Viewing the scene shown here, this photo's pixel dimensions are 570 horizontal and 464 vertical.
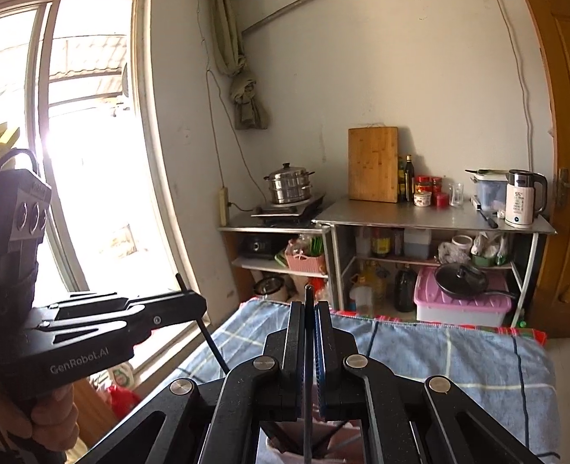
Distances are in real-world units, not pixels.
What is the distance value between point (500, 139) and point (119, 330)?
1667 millimetres

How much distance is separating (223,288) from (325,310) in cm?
170.6

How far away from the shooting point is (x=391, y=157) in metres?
1.377

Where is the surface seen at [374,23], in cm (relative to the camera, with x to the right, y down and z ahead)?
(50.3, -127.4, 117.5)

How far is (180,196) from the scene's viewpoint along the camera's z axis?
1.415 metres

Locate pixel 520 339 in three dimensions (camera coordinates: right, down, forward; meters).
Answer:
(0.491, 0.222, 0.357)

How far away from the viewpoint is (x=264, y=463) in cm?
29.1

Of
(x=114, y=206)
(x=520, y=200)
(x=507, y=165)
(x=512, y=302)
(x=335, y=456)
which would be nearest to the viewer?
(x=335, y=456)

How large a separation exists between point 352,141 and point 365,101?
26.3 centimetres

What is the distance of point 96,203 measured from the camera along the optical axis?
2787 mm

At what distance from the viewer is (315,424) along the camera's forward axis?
25.3cm

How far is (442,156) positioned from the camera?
127.0cm

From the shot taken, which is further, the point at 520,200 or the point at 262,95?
the point at 262,95

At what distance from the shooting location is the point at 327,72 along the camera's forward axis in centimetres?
144.6

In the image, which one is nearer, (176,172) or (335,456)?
(335,456)

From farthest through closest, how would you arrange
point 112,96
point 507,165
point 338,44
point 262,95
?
point 112,96 → point 262,95 → point 338,44 → point 507,165

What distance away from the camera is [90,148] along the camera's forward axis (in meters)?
2.292

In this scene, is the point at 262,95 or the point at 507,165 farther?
the point at 262,95

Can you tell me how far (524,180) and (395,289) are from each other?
1.055m

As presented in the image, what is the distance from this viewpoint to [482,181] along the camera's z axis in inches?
40.18

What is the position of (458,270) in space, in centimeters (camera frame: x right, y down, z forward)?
(86.4, 18.6, 111.4)

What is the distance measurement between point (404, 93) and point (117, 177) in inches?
126.16

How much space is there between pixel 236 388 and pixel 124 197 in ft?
12.616
